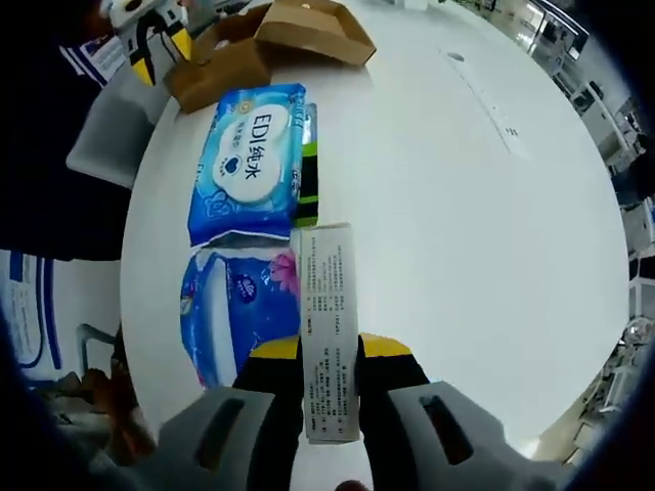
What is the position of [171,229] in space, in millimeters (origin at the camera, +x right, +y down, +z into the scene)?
(-187, -15, 207)

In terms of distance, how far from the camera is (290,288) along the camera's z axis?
0.467 ft

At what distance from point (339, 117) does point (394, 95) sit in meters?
0.087

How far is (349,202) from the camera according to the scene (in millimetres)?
194

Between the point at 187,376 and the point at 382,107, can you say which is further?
the point at 382,107

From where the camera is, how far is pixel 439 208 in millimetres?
185

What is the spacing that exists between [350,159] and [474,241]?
0.487 ft

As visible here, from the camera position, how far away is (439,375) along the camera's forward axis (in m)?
0.149

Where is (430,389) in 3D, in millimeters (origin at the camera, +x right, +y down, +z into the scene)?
(34, 49, 54)

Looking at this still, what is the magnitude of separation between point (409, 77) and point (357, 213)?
24.3 centimetres

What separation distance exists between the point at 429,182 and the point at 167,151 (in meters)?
0.362

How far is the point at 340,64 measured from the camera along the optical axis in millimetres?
249

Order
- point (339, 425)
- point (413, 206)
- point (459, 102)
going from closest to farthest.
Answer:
1. point (339, 425)
2. point (413, 206)
3. point (459, 102)

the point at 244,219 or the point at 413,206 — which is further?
the point at 413,206

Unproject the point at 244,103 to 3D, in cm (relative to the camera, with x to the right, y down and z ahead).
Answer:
(-9.4, -15.5, 19.2)

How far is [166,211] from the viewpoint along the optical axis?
21.5cm

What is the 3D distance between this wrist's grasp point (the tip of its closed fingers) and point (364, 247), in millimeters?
78

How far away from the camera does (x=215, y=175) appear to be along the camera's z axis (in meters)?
0.178

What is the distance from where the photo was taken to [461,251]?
0.174 metres

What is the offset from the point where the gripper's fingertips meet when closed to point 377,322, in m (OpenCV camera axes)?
(0.029, 0.012, 0.039)

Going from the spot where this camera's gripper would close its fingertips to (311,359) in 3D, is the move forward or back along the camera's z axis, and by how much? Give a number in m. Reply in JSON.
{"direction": "back", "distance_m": 0.037}

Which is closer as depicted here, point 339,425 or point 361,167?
point 339,425

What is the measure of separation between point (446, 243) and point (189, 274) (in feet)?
0.746

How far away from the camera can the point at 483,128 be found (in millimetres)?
204

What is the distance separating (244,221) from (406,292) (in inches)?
5.71

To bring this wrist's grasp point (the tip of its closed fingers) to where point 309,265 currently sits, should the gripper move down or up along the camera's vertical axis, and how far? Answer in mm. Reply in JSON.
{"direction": "up", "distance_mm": 43}

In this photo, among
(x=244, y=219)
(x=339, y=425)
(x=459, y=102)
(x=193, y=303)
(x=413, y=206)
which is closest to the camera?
(x=339, y=425)
